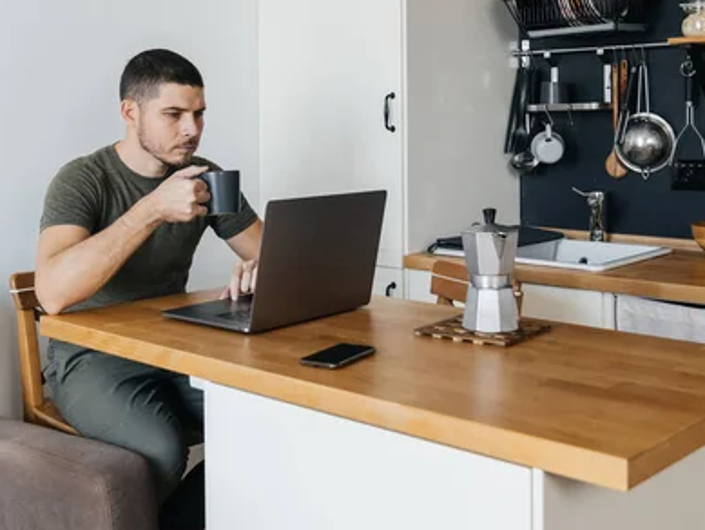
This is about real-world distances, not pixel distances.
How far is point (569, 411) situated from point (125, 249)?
3.51ft

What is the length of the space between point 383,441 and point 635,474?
16.1 inches

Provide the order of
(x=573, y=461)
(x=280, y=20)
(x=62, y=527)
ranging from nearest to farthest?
(x=573, y=461) → (x=62, y=527) → (x=280, y=20)

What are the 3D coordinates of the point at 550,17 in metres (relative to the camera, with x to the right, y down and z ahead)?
(0.61, -0.76, 3.10)

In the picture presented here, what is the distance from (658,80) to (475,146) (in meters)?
0.60

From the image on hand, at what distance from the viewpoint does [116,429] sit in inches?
84.1

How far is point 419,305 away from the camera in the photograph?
2.14m

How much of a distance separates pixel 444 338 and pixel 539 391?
0.36 meters

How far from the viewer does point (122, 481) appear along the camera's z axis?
6.03 ft

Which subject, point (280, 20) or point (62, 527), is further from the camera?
point (280, 20)

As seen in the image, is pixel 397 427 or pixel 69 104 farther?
pixel 69 104

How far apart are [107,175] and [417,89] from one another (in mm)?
1052

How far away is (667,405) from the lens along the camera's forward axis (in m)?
1.34

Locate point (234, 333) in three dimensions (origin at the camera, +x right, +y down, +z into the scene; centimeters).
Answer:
(-21, 12, 186)

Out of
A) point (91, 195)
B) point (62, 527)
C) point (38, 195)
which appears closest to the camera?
point (62, 527)

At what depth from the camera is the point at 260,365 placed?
162 centimetres

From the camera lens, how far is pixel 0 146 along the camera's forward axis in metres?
2.65

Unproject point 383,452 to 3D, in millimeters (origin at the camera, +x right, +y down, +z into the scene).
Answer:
(44, 267, 1455)

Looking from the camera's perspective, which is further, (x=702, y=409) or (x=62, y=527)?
(x=62, y=527)

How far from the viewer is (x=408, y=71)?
298 cm

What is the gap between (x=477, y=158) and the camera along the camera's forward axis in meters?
3.25

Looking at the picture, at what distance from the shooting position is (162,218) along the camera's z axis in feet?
6.66

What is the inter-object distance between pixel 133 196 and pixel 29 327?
451mm
